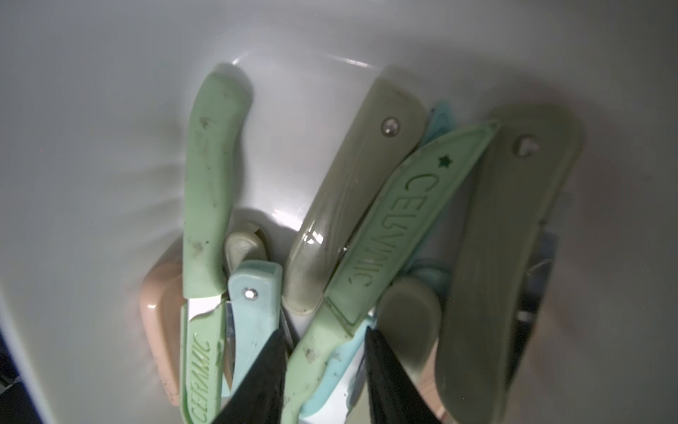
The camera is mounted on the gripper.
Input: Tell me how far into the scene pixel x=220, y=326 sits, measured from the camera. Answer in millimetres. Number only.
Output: 106
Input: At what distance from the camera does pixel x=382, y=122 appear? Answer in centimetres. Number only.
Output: 7.2
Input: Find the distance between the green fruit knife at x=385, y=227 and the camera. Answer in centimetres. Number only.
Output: 7.8
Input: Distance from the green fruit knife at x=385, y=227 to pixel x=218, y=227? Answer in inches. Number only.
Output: 2.6
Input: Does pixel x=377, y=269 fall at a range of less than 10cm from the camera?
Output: yep
